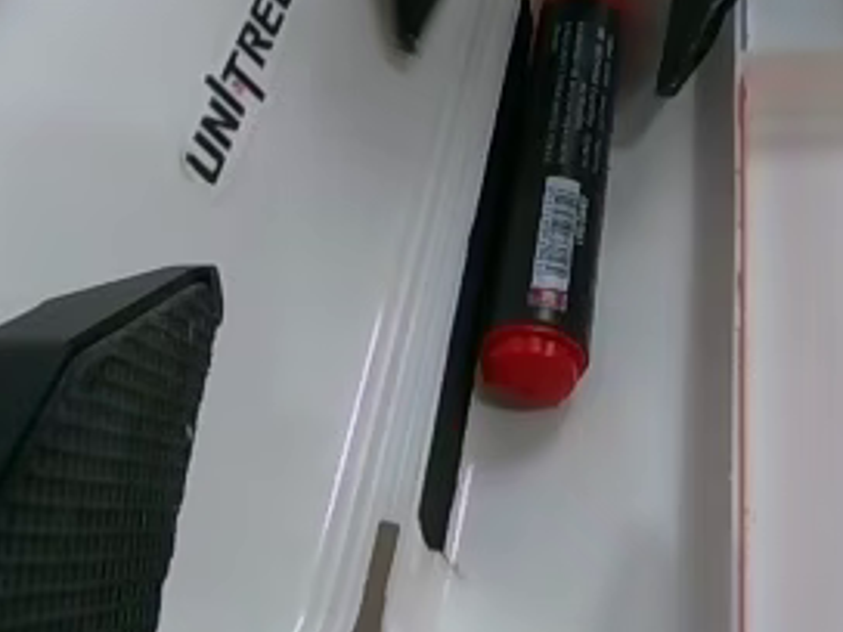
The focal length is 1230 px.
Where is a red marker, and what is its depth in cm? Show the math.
Position in the image: (547, 271)
Opposite edges: (518, 158), (605, 167)
Size in pixels = sqrt((605 - 518)^2 + (167 - 158)^2) = 87 px
Actual size: about 1.7 cm
Depth = focal length * actual size / size in pixels = 1230 * 1.7 / 87 = 24.0 cm
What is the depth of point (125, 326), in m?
0.086
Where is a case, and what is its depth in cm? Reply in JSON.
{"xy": [726, 580], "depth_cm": 18.8}
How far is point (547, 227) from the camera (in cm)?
22.9
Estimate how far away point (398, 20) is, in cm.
24.4
